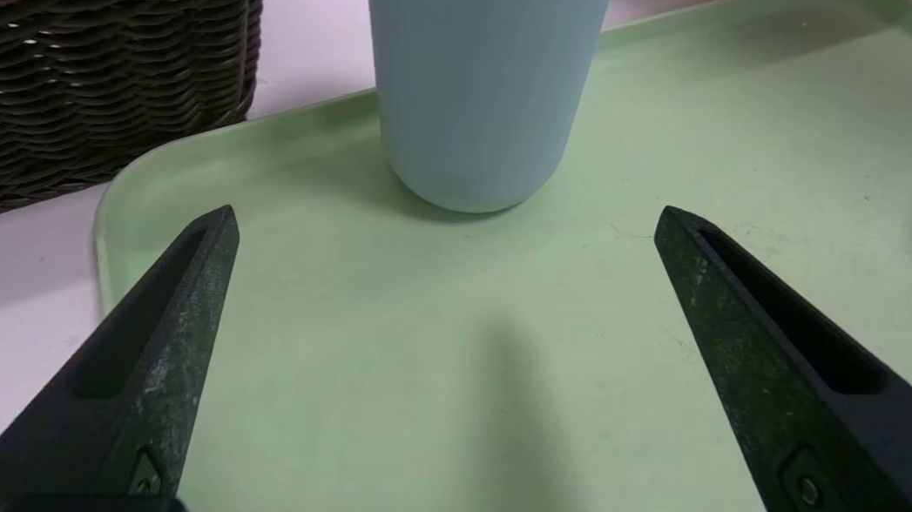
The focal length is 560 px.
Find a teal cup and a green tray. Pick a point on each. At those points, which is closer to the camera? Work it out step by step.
Teal cup: at (486, 59), depth ≈ 14.7 cm
Green tray: at (760, 144), depth ≈ 23.0 cm
Compare the depths: 14.7 < 23.0
Closer: teal cup
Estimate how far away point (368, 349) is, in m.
0.180
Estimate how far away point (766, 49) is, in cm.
27.1
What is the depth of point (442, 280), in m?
0.195
